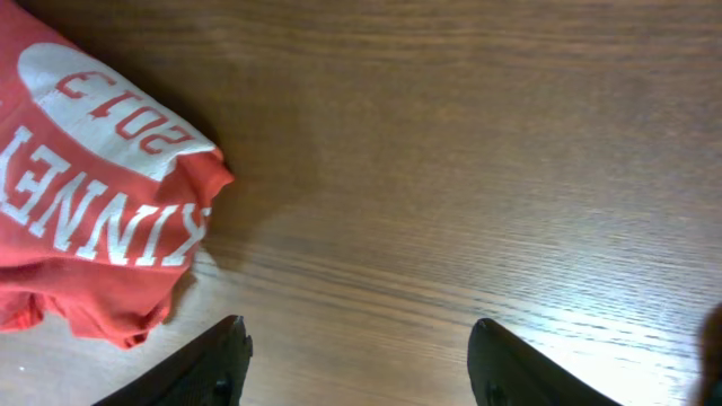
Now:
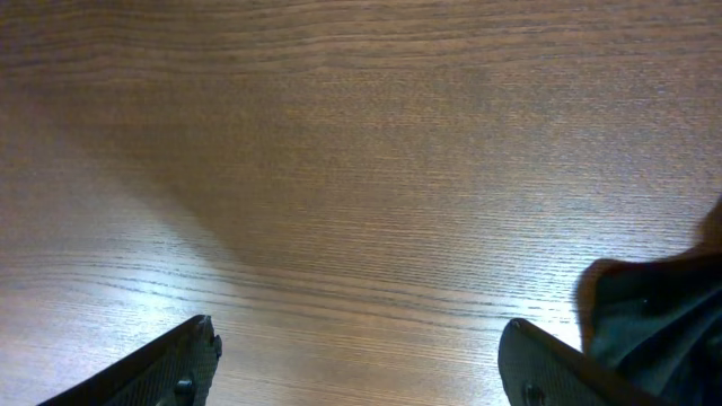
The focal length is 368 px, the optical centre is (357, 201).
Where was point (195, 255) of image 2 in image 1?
[286, 246]
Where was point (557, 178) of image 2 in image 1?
[708, 204]
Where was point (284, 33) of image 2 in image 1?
[428, 22]
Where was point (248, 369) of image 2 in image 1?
[322, 368]
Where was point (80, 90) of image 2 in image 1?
[189, 62]
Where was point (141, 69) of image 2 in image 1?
[260, 46]
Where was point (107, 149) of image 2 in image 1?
[208, 126]
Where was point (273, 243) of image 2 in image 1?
[375, 241]
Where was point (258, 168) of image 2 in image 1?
[373, 162]
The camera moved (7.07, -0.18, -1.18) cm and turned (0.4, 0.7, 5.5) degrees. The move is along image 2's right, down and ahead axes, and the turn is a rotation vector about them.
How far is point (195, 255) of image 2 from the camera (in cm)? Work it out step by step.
Match in image 1: (286, 246)
Lens distortion: small
Without the rotation = (286, 246) rotated by (-0.4, -0.7, -5.5) degrees = (286, 256)
Shift in x = 286 - 195 = 91 px
Pixels from centre = 286 - 357 = -71 px
Depth = (focal length × move right - pixels from centre × move ahead) / shift = (368 × 7.07 - (-71) × (-1.18)) / 91 = (2601.76 - 83.78) / 91 = 2517.98 / 91 = 27.7 cm
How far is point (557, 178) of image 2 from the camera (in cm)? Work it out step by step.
Match in image 1: (708, 204)
Lens distortion: small
Without the rotation = (708, 204) rotated by (-0.4, -0.7, -5.5) degrees = (698, 173)
Shift in x = 698 - 557 = 141 px
Pixels from centre = 698 - 357 = 341 px
Depth = (focal length × move right - pixels from centre × move ahead) / shift = (368 × 7.07 - 341 × (-1.18)) / 141 = (2601.76 - (-402.38)) / 141 = 3004.14 / 141 = 21.3 cm
